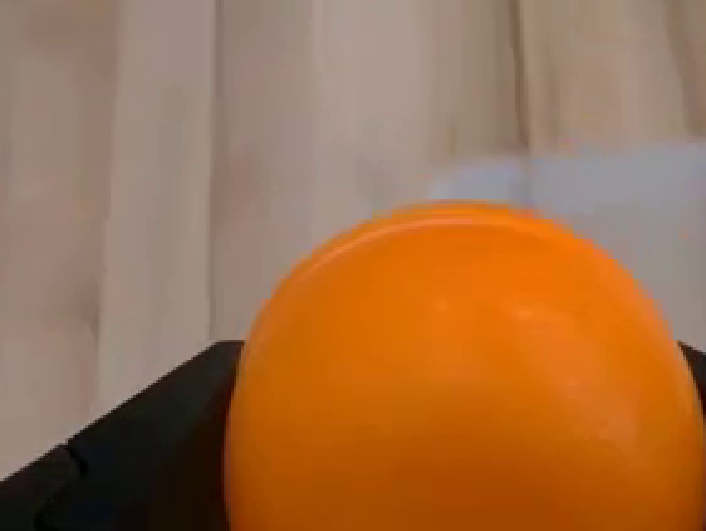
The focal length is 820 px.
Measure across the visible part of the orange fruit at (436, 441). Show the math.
Actual span: about 4.8 cm
Endpoints: (227, 441), (704, 441)
Span in the image = 704 - 227 = 477 px
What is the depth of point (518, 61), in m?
0.36
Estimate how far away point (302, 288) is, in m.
0.09
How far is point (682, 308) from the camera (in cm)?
32.6
